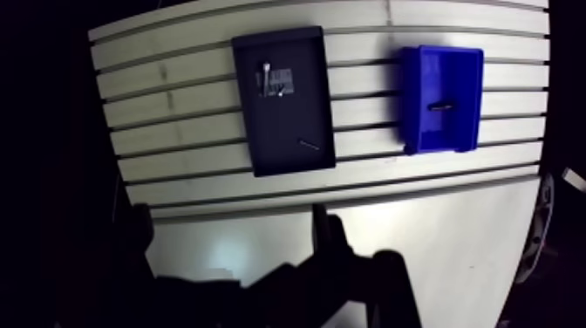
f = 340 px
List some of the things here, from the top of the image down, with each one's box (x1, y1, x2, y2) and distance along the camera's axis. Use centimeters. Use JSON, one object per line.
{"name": "black plastic part", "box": [232, 26, 336, 176], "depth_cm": 47.2}
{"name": "blue plastic bin", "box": [401, 45, 483, 154], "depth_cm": 48.4}

